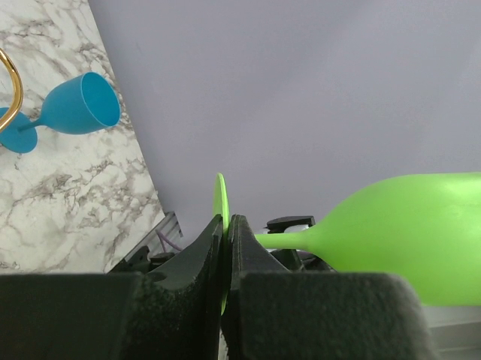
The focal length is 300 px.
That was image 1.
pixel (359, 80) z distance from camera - 74.9 cm
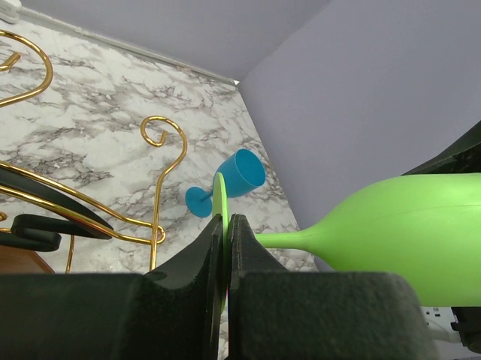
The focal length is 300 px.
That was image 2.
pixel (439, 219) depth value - 14.6 cm
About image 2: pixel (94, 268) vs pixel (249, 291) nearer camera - pixel (249, 291)
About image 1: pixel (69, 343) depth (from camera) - 2.9 cm
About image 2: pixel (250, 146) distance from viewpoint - 92.7 cm
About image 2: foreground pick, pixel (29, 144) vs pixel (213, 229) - pixel (213, 229)
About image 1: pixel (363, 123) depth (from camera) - 77.7 cm
